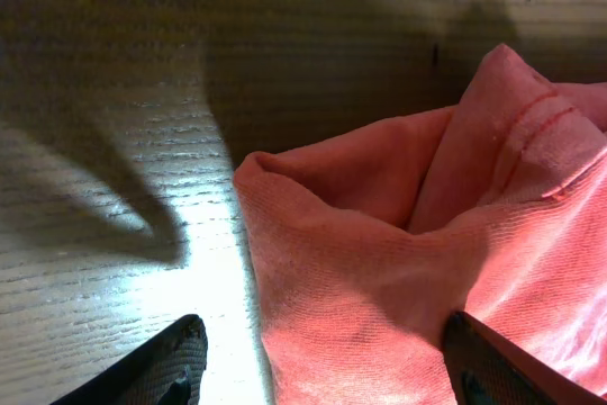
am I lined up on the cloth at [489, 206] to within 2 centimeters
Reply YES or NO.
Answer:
NO
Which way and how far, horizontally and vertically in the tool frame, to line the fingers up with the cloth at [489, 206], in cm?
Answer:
4.1 centimeters right, then 3.2 centimeters up
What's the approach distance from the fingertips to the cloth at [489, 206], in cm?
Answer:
0.9 centimeters
